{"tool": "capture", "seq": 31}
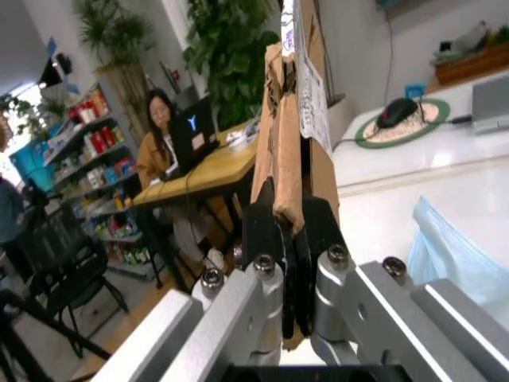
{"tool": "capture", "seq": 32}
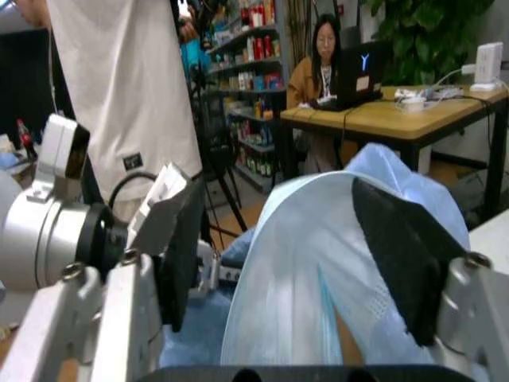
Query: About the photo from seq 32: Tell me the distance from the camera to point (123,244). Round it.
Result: 25 cm
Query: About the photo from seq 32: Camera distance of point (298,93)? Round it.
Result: 205 cm
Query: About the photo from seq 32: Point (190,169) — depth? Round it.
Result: 75 cm
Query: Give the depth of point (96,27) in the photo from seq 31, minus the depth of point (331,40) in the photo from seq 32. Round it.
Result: 117 cm
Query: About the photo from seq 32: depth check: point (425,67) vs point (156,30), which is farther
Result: point (425,67)
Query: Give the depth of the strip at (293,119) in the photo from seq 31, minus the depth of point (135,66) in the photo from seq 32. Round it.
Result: -53 cm
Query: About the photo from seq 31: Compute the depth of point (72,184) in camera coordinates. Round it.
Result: 325 cm
